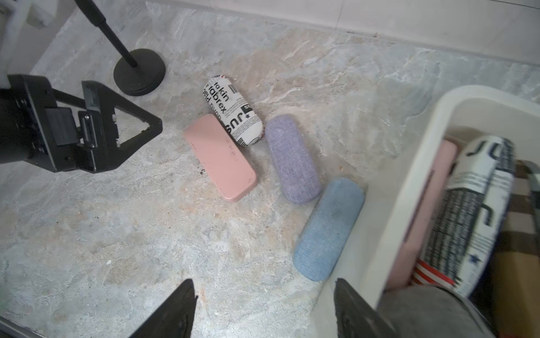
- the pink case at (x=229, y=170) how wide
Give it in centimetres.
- 6.9 cm
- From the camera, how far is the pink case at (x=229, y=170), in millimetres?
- 336 mm
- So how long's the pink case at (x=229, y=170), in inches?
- 6.6 in
